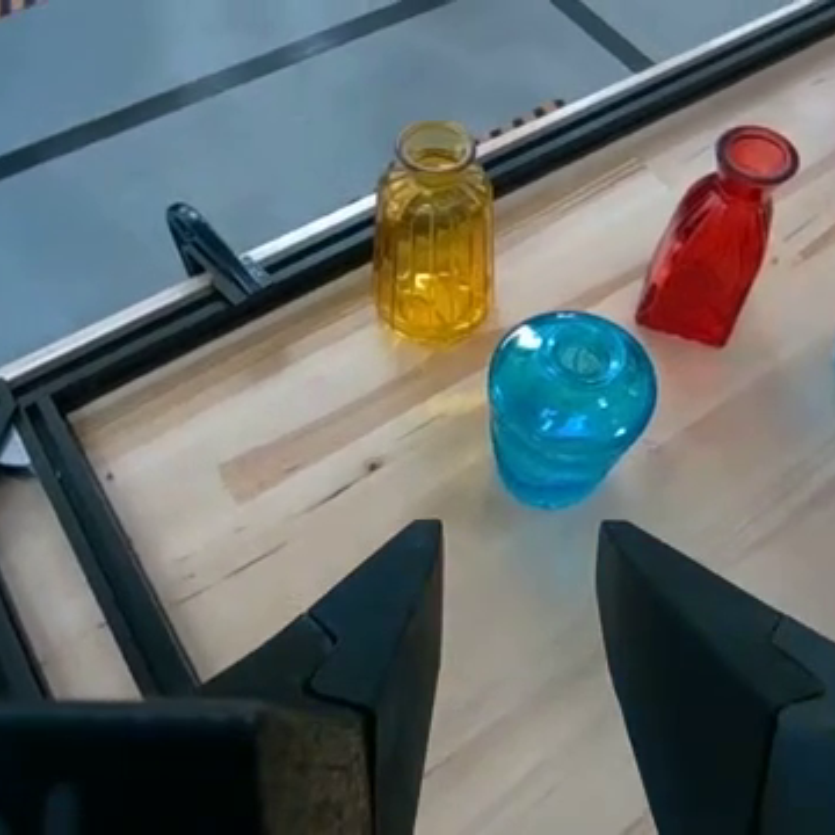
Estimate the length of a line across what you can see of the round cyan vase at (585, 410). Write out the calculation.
Physical size ≈ 6.6 cm
Endpoints: (490, 410), (655, 410)
Size in pixels = 655 − 490 = 165 px
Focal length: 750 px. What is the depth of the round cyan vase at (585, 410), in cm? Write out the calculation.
Depth = focal length × physical size / size in pixels = 750 × 6.6 / 165 = 30.0 cm
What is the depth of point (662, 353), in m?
0.41
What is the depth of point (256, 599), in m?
0.34
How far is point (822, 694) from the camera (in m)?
0.06
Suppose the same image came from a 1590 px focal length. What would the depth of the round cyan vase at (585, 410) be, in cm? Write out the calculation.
Depth = focal length × physical size / size in pixels = 1590 × 6.6 / 165 = 63.6 cm
